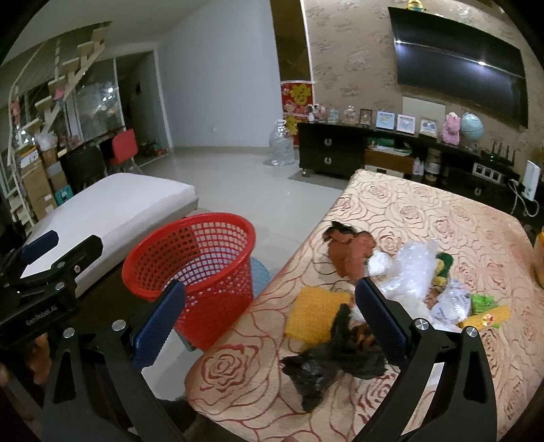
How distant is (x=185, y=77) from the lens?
7.644 ft

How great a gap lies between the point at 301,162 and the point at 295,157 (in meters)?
0.47

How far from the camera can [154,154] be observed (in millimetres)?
3483

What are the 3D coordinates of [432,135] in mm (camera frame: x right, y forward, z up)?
(1024, 936, 559)

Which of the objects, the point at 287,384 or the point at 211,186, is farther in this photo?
the point at 211,186

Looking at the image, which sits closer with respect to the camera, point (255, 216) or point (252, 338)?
point (252, 338)

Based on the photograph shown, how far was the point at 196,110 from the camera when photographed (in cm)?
255.8

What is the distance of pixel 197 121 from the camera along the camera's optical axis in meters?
2.67

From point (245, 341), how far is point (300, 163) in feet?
5.01

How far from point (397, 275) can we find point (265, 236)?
0.86m

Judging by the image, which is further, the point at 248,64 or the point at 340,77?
the point at 248,64

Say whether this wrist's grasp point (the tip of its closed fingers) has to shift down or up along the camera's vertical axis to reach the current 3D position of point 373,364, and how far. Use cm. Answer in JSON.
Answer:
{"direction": "down", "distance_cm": 9.3}

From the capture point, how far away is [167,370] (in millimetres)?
493

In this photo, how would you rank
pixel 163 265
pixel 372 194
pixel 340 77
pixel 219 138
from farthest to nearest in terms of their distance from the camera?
pixel 219 138 → pixel 340 77 → pixel 372 194 → pixel 163 265

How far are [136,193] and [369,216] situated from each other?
0.69 m

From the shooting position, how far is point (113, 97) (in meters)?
2.20

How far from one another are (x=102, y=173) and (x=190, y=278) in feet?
7.21

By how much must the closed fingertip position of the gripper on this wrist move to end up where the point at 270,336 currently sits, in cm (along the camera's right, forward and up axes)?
(-0.1, 9.8, -9.9)

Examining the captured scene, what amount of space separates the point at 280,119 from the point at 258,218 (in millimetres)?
1143

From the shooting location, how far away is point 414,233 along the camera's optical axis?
353 mm

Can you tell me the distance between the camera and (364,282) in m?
0.10

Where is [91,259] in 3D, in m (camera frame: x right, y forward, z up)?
(-0.135, 0.114, -0.027)

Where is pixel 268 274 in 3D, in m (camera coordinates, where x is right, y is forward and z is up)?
(-0.005, 0.468, -0.114)

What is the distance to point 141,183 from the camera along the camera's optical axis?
676 mm

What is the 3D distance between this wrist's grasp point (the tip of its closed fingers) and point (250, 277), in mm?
181

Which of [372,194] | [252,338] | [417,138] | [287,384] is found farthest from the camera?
[417,138]

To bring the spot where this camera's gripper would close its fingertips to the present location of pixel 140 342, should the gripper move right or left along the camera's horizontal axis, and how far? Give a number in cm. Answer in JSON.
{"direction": "left", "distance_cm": 4.9}
